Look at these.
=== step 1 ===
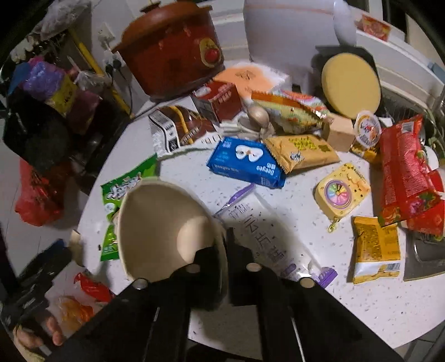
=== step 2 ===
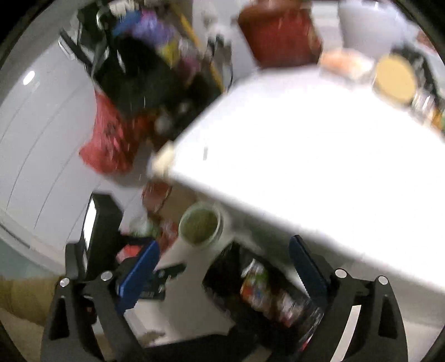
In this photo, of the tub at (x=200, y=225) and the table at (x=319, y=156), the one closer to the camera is the table.
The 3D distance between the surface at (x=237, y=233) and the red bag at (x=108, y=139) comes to 0.956 m.
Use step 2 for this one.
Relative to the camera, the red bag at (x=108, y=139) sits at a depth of 0.787 m.
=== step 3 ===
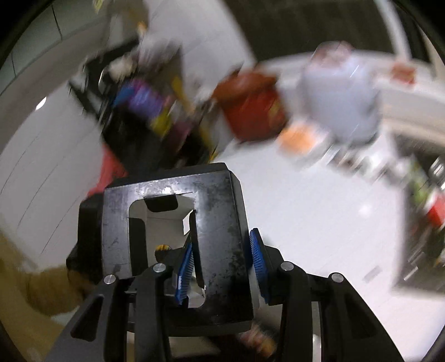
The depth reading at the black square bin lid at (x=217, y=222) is 0.106 m.
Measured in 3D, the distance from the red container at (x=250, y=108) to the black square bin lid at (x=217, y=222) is 0.387 m.
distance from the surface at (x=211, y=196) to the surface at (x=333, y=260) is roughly 0.201 m
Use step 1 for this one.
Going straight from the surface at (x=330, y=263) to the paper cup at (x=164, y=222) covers 0.161 m.
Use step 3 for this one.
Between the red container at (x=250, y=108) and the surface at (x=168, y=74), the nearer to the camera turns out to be the red container at (x=250, y=108).
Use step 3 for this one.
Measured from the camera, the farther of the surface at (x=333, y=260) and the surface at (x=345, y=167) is the surface at (x=345, y=167).
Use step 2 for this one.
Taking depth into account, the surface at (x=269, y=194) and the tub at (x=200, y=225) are 0.988 m apart.
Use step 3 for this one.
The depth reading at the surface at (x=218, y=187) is 0.113 m.
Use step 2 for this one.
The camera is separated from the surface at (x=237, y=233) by 1.013 m.
